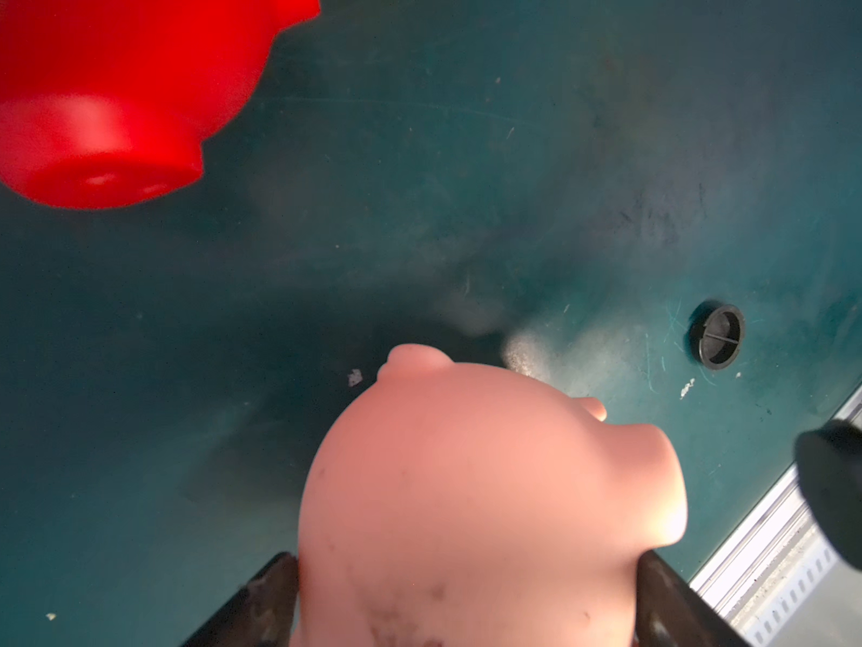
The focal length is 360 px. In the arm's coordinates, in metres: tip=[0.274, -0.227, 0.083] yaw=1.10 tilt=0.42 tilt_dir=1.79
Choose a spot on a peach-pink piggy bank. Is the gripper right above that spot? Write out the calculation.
Peach-pink piggy bank: pixel (486, 508)
Where the gripper would land: (463, 538)
Gap right in the image ≈ 0.002 m
Gap up in the image ≈ 0.017 m
Image right, in the arm's axes = (cos(yaw), sin(yaw)) = (cos(1.10), sin(1.10)) = (0.454, 0.891)
Image up, in the arm's axes = (-sin(yaw), cos(yaw)) = (-0.891, 0.454)
Move = gap right × image right + gap up × image up = 0.002 × (0.454, 0.891) + 0.017 × (-0.891, 0.454) = (-0.014, 0.010) m
Target = tip + move = (0.274, -0.227) + (-0.014, 0.010) = (0.260, -0.217) m
Length of the move = √((-0.014)² + 0.010²) = 0.017 m
Lined up (within 0.02 m)? 0.017 < 0.02, so yes
